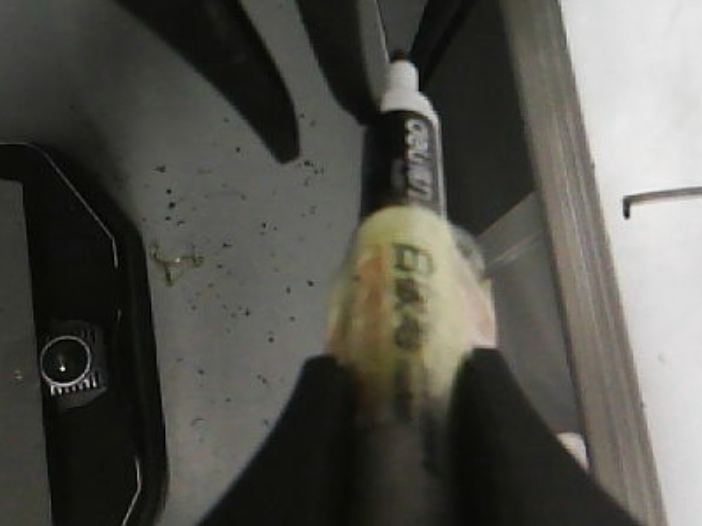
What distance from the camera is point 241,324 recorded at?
42.30 inches

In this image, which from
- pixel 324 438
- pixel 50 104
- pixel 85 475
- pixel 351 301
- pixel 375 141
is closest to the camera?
pixel 324 438

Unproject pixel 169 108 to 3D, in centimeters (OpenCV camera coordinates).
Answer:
(-23.5, -20.1, 112.0)

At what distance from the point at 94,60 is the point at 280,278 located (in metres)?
0.377

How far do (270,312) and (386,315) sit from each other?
38.16 inches

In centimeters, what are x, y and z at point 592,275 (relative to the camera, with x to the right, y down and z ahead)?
(7.5, 0.4, 26.5)

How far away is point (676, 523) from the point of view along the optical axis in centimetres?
25.0

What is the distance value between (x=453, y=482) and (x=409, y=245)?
0.038 metres

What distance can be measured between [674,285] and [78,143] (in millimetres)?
976

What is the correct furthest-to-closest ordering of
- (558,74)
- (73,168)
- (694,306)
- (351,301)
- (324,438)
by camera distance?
(73,168)
(558,74)
(694,306)
(351,301)
(324,438)

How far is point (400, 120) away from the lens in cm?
15.3

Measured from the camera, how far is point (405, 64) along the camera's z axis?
0.171 meters

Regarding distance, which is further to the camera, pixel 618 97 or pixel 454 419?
pixel 618 97

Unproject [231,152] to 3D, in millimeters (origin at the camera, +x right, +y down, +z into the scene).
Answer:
(-154, -143, 1113)

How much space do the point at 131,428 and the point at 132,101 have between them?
42.4cm

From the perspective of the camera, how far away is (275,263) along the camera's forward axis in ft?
3.577

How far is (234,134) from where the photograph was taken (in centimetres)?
111.9

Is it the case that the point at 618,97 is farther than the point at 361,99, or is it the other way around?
the point at 618,97

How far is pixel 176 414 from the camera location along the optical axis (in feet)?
3.446

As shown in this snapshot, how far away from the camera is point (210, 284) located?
1080 millimetres

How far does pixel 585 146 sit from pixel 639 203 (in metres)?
0.026

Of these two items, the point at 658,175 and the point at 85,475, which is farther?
the point at 85,475

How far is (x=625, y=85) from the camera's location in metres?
0.258
